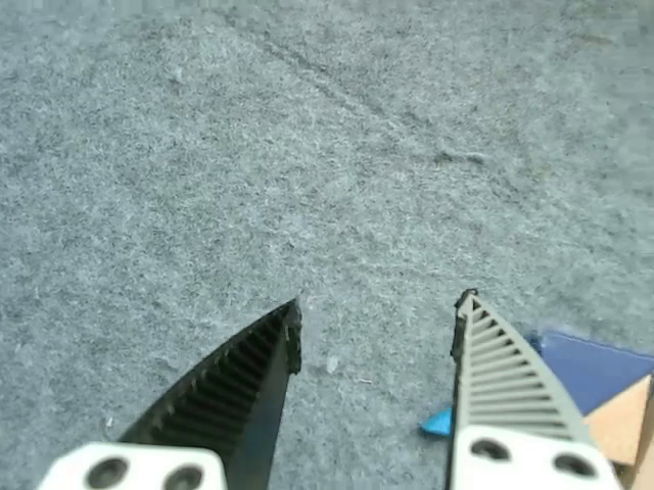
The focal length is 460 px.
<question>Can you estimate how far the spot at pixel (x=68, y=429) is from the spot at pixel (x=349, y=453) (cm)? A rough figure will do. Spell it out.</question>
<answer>ten centimetres</answer>
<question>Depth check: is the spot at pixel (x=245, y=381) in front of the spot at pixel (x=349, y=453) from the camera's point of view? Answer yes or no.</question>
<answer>yes</answer>
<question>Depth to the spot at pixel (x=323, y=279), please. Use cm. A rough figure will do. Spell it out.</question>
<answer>eighteen centimetres</answer>
